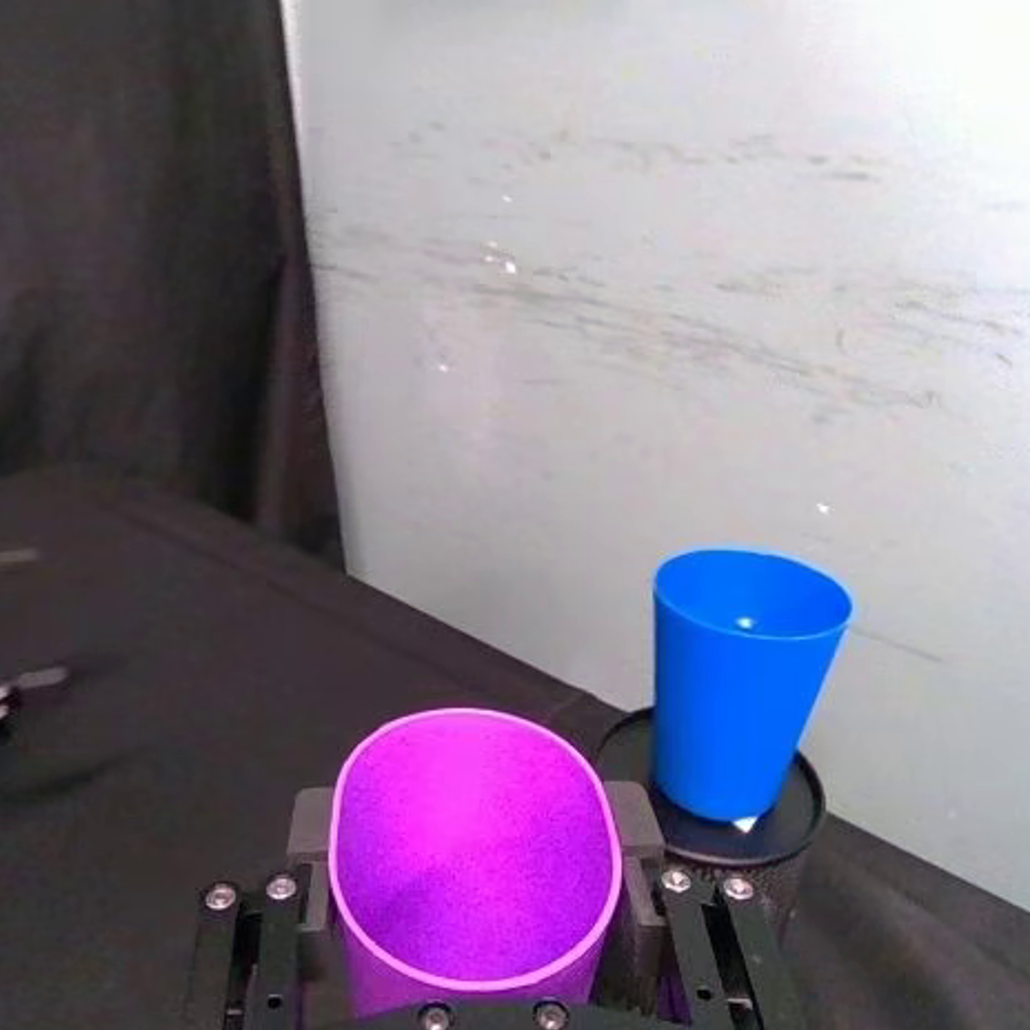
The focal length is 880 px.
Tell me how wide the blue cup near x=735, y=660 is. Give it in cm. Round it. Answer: Somewhere near 5 centimeters.
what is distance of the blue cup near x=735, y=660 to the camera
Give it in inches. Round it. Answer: Its depth is about 11 inches.
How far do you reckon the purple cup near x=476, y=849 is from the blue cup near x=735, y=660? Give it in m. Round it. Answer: Somewhere around 0.13 meters.
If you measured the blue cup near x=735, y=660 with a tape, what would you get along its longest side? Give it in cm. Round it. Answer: About 9 centimeters.
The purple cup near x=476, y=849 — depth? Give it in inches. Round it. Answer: About 7 inches from the camera.
